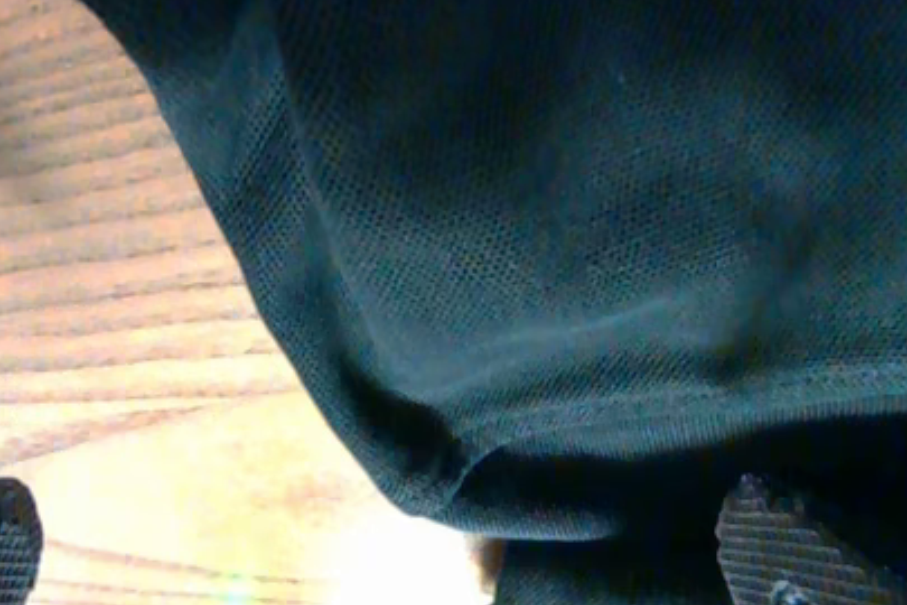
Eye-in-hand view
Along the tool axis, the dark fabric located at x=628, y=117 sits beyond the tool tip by 1.3 centimetres.
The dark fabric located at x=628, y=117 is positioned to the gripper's right.
